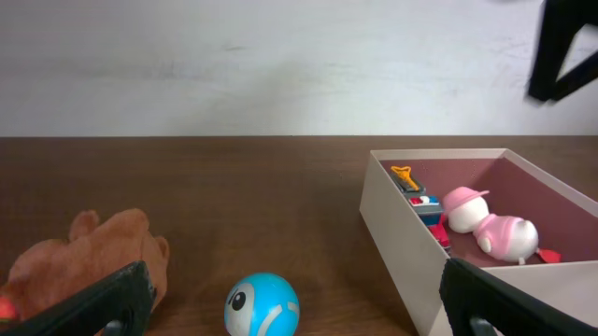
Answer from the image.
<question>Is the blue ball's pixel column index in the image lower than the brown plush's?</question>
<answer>no</answer>
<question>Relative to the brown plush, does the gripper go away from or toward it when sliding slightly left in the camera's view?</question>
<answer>toward</answer>
